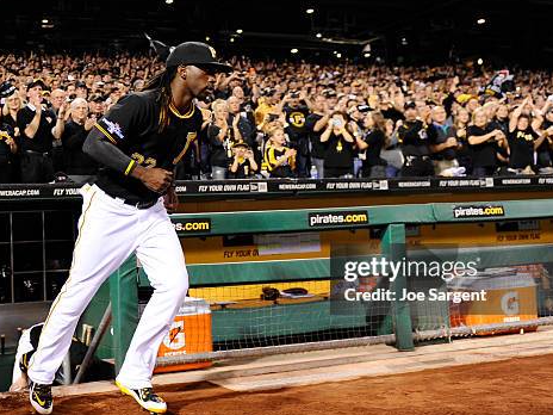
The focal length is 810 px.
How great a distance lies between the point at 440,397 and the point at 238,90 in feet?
26.5

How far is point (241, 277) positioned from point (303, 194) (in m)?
3.93

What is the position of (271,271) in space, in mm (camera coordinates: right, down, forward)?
(-40, 473, 6013)

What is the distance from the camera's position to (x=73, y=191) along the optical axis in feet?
26.4

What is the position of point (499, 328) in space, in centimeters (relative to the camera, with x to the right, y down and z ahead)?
(187, 101, 683)

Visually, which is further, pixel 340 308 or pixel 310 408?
pixel 340 308

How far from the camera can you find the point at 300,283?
25.3 ft

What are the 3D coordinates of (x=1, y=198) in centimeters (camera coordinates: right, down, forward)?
(-266, -9, 779)

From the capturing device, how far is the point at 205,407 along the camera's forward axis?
4.54 meters

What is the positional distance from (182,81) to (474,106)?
32.9ft

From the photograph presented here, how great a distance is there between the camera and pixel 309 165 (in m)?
11.8

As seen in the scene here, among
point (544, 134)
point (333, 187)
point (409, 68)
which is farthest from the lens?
point (409, 68)

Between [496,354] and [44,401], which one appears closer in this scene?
[44,401]

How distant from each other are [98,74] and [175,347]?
11.9 metres

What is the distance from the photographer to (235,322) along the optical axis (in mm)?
6489

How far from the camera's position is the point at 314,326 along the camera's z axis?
679 centimetres

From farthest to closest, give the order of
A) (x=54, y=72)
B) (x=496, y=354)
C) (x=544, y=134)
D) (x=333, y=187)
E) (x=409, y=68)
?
1. (x=409, y=68)
2. (x=54, y=72)
3. (x=544, y=134)
4. (x=333, y=187)
5. (x=496, y=354)

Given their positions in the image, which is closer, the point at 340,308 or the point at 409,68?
the point at 340,308

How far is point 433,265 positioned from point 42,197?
12.5ft

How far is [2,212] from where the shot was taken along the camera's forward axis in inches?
322

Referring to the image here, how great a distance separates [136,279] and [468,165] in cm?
750

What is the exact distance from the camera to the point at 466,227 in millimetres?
9880

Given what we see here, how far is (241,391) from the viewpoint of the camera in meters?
4.96
